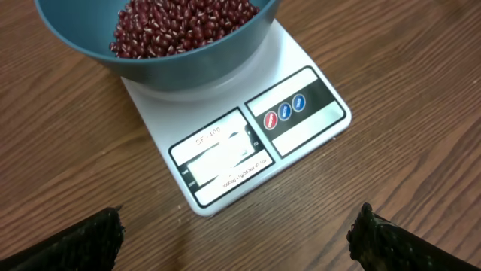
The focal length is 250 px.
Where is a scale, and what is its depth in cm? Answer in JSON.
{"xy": [234, 128], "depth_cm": 20.0}
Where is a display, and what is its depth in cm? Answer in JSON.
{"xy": [219, 157], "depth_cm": 19.4}
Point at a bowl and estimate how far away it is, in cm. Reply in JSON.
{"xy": [80, 21], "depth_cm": 17.9}
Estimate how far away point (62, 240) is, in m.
0.067
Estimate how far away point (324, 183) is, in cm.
20.0
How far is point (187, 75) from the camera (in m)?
0.153
